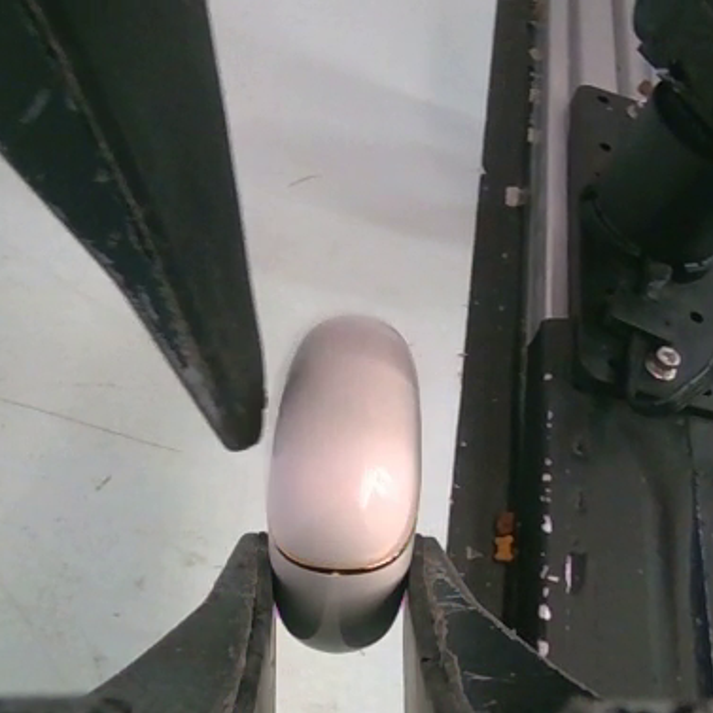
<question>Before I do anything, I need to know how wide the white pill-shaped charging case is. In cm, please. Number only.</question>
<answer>2.2</answer>
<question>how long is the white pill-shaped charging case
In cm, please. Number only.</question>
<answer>5.5</answer>
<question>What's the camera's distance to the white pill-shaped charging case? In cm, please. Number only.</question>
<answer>12.0</answer>
